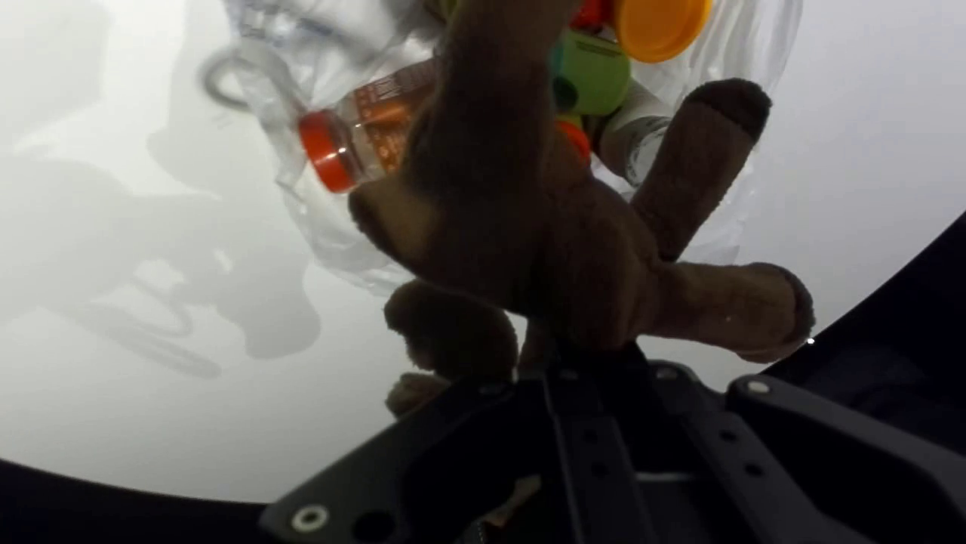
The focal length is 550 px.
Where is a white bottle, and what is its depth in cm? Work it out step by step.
Location: (635, 127)
Endpoints: (609, 169), (660, 99)
Size in pixels = sqrt((660 - 609)^2 + (169 - 99)^2) = 87 px
True size ≈ 4.6 cm
Depth = focal length * true size / size in pixels = 550 * 4.6 / 87 = 29.1 cm
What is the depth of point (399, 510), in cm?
8.8
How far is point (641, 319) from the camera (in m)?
0.134
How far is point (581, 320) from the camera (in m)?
0.130
